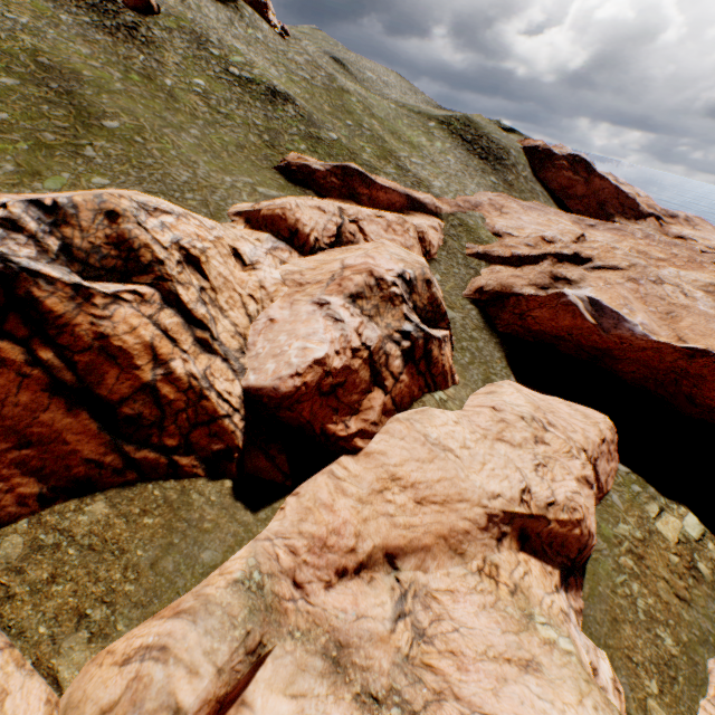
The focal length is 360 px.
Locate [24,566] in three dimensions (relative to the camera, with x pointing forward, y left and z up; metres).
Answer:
(11.87, 11.07, -6.95)

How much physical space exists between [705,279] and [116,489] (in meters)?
60.7

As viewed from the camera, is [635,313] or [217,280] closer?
[217,280]

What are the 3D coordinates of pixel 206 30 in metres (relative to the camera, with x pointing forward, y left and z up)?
(41.47, 17.56, 37.91)

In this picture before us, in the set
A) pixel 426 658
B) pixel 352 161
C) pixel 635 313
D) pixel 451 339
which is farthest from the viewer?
pixel 352 161

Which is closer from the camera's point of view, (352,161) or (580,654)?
(580,654)

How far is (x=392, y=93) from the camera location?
7500 cm

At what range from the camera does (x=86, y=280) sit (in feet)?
47.6

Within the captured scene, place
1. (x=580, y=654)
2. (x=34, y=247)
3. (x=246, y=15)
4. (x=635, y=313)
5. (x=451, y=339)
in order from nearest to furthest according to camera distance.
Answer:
(x=34, y=247) → (x=580, y=654) → (x=451, y=339) → (x=635, y=313) → (x=246, y=15)

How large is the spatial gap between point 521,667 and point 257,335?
699 inches

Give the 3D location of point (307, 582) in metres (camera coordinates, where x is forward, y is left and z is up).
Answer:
(14.25, 1.98, -8.97)

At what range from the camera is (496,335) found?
31.0m

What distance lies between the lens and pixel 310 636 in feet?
42.9

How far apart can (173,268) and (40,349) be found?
5738 mm

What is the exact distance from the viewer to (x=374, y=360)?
1891 centimetres

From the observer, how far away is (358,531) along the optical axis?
1533 centimetres

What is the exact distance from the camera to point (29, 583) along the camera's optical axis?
11.7 m

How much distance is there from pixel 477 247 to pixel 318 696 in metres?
37.5

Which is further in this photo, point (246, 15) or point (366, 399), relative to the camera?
point (246, 15)

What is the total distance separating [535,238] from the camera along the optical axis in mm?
39594

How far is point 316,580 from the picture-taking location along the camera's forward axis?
47.1 feet

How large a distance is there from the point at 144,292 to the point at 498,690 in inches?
753

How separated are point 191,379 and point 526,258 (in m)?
34.8
